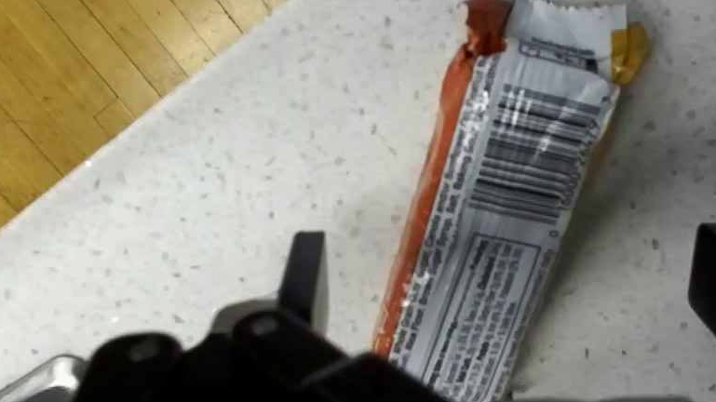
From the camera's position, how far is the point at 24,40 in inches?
43.86

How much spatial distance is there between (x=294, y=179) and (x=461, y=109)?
0.058 meters

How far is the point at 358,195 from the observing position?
197 mm

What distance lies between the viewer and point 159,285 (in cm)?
21.6

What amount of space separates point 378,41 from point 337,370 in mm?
109

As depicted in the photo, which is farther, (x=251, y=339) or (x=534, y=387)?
(x=534, y=387)

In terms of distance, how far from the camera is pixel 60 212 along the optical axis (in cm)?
21.2

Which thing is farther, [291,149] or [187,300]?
[187,300]

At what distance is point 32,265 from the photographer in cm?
22.0

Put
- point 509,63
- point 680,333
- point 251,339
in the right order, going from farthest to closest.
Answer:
point 680,333 → point 509,63 → point 251,339

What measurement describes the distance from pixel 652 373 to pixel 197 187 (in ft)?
0.485

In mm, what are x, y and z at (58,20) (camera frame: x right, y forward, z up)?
(-479, 1096, 289)

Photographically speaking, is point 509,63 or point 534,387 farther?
point 534,387

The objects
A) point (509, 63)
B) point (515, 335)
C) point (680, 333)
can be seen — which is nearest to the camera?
point (509, 63)

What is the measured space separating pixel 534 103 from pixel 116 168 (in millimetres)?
123

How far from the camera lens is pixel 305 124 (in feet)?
0.629

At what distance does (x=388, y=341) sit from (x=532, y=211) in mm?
53

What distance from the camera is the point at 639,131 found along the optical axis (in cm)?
18.1

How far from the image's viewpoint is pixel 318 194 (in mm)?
199

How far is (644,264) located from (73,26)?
1.092 meters

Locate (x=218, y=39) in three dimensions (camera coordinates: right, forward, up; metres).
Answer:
(-0.221, 1.076, 0.256)

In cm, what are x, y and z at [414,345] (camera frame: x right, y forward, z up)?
(1.5, 18.3, -3.9)

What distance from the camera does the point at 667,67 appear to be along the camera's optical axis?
0.174 meters
